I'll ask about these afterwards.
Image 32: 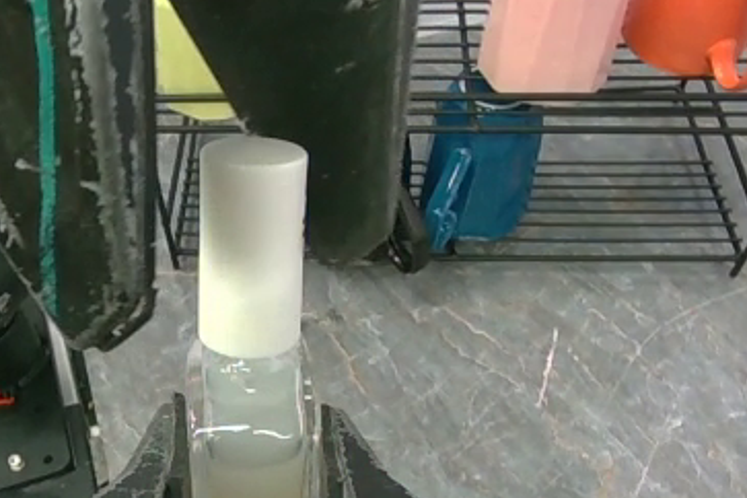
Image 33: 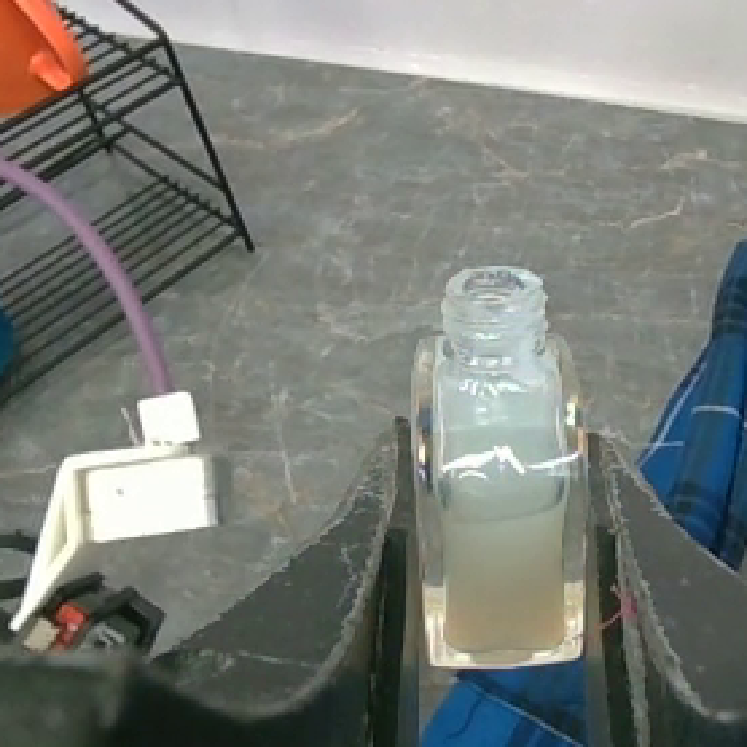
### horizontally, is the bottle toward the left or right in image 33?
right

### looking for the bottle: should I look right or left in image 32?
left

